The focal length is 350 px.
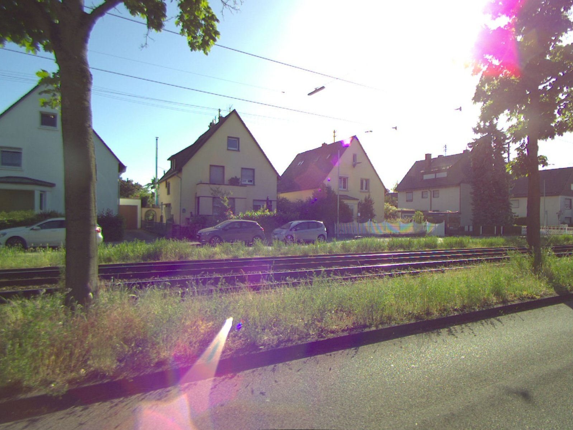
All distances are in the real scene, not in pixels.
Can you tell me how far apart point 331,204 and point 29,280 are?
23.7m

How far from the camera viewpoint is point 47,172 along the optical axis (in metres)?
25.2

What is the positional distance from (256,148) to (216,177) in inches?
181

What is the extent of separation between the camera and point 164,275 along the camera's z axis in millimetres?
8170

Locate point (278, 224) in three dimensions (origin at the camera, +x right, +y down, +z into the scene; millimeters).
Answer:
(-502, 572, 23303)

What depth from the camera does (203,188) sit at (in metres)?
29.1

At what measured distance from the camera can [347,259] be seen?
12413 mm

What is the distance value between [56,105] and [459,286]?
20.6ft

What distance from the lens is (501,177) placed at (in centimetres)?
4217

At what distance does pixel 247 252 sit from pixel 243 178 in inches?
765

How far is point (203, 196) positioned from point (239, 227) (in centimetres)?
922

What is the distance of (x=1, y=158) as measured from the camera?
79.3 ft

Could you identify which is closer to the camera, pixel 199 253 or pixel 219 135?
pixel 199 253

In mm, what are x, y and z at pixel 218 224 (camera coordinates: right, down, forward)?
(-3898, 548, 20470)

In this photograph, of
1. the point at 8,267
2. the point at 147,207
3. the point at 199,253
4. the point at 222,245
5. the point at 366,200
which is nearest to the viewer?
the point at 8,267

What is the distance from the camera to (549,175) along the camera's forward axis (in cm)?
6274

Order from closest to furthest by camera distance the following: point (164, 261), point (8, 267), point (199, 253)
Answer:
1. point (8, 267)
2. point (164, 261)
3. point (199, 253)

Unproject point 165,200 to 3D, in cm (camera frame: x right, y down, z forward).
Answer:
(-1186, -142, 3528)

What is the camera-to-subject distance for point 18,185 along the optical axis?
77.3ft

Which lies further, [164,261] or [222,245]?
[222,245]

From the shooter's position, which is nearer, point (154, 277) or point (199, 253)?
point (154, 277)

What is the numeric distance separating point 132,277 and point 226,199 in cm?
1919

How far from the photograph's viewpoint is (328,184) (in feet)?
103
